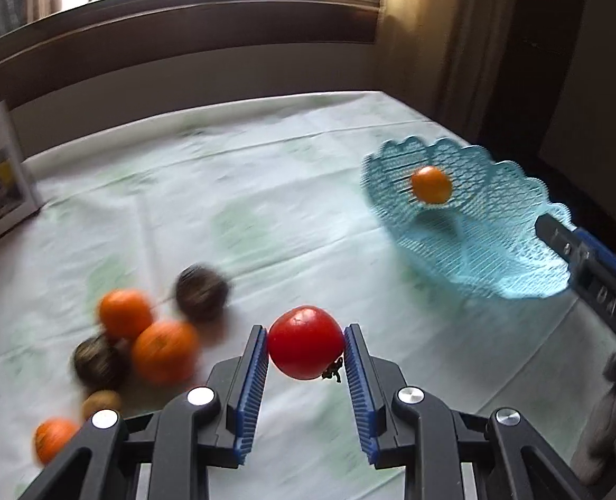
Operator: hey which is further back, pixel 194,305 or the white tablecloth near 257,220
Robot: white tablecloth near 257,220
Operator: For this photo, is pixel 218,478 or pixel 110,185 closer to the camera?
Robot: pixel 218,478
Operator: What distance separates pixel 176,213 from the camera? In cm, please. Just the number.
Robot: 28.9
